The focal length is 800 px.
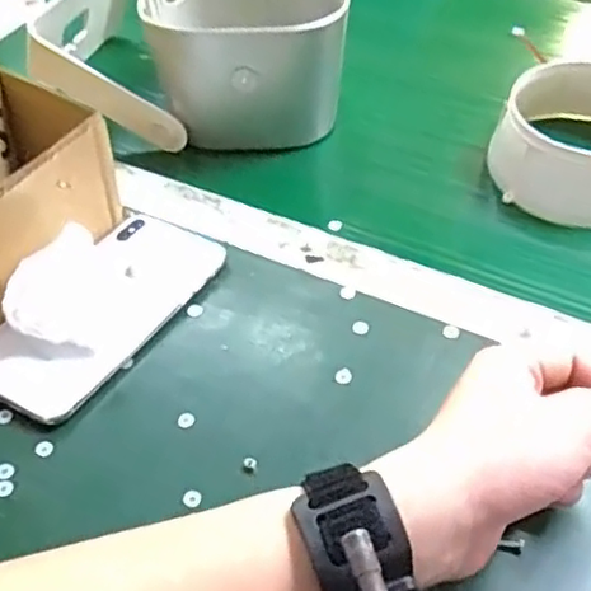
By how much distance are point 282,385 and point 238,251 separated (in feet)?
0.357

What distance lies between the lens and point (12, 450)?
1.342 feet

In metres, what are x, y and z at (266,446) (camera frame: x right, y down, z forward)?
(-0.015, 0.078, 0.412)

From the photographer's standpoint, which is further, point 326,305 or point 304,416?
point 326,305

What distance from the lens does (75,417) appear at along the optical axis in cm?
42.2

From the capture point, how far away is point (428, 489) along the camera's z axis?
291 millimetres

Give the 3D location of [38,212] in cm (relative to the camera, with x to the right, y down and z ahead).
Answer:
(-14.3, -4.6, 45.5)

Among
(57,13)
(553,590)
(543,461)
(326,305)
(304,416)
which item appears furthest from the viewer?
(57,13)

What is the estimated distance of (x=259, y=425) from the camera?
42.0 centimetres

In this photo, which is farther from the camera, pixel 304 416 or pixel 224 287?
pixel 224 287

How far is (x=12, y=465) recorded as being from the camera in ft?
1.321

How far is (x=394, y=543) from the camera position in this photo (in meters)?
0.281

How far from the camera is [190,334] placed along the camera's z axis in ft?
1.520

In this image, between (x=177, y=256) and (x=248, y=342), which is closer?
(x=248, y=342)

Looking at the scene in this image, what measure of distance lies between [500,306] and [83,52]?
417 mm

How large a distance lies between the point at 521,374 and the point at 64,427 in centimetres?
23.3

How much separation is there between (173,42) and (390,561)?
1.317 ft

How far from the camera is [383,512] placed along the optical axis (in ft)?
0.933

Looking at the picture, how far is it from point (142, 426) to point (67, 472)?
0.142 ft

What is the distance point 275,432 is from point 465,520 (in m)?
0.144

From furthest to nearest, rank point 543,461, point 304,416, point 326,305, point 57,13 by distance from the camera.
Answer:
point 57,13, point 326,305, point 304,416, point 543,461

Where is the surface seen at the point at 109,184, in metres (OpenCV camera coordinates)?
(-0.113, -0.067, 0.498)

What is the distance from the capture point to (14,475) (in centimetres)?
39.9
